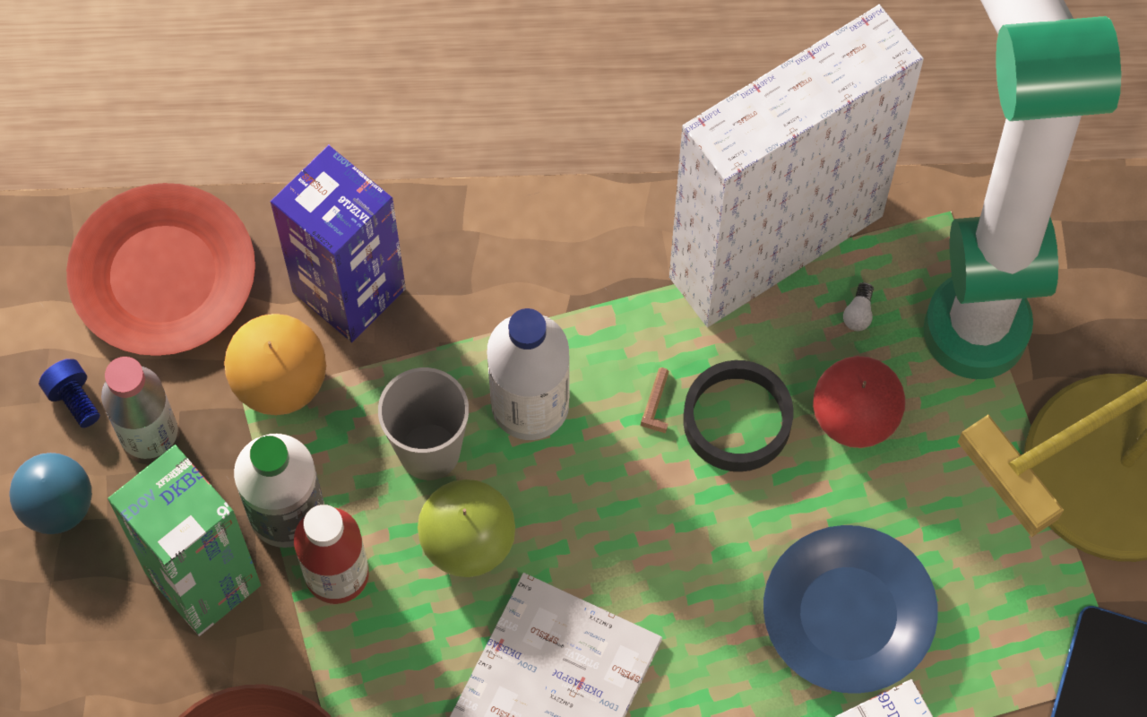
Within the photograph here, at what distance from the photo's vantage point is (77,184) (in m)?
3.041

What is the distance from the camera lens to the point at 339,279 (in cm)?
214.2

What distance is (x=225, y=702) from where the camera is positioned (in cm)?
211.1

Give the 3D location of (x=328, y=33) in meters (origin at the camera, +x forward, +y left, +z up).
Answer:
(3.113, 0.287, 0.381)

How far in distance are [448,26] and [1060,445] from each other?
1343 mm

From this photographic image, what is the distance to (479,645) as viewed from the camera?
2.170 metres

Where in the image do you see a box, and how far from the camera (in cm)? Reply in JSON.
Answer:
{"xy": [185, 539], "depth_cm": 199.9}

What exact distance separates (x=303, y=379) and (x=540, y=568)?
25.0 cm

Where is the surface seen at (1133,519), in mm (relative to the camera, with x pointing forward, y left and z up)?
(2192, -462, -133)

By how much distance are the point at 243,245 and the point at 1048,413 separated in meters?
0.700

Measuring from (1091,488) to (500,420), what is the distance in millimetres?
495

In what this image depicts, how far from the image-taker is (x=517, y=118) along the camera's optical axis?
120.97 inches

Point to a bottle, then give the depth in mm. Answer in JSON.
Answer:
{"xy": [529, 375], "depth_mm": 2116}

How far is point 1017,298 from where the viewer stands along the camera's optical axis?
212.4 centimetres

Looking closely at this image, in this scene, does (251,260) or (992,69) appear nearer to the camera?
(251,260)

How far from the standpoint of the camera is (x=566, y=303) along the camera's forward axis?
7.493 feet

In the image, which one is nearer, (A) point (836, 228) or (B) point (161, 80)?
(A) point (836, 228)

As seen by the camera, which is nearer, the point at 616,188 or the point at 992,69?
the point at 616,188

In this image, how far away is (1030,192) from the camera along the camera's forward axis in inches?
78.02
